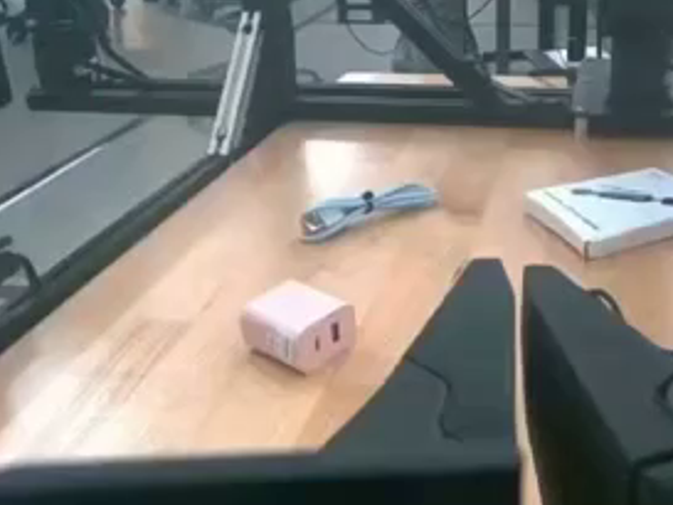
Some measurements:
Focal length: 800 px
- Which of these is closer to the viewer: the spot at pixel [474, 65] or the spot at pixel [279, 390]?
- Going with the spot at pixel [279, 390].
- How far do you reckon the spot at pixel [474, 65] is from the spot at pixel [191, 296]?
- About 37.1 centimeters.
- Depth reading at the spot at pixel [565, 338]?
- Roughly 8.1 centimeters.
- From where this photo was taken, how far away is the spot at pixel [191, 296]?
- 50.0 centimeters.
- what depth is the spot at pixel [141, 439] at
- The spot at pixel [141, 439] sits about 38.0 centimeters away.
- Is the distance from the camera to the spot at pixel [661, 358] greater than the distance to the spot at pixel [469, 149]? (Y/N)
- N
